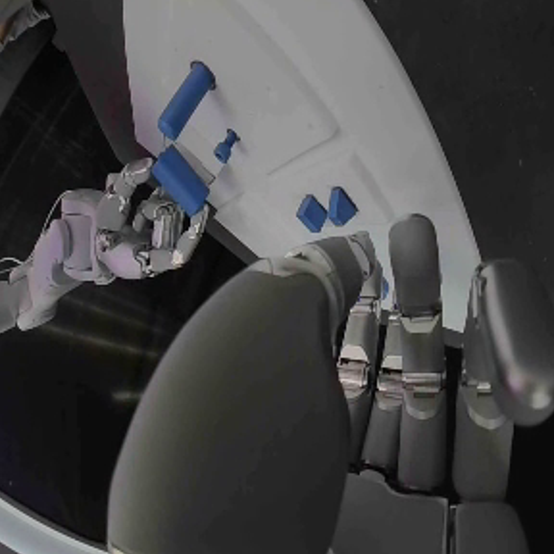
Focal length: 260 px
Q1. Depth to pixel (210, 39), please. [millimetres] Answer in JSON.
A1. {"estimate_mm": 133}

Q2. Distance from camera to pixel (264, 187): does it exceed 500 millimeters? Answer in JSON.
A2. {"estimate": false}

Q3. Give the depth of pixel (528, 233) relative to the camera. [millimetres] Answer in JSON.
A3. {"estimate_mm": 111}

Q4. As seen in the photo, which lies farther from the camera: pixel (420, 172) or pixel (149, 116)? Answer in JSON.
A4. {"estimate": "pixel (149, 116)"}

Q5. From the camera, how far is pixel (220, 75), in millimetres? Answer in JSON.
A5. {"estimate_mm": 155}

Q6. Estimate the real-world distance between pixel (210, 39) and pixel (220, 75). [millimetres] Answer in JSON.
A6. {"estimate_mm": 23}

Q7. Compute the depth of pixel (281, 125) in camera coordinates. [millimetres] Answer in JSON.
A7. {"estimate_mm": 167}

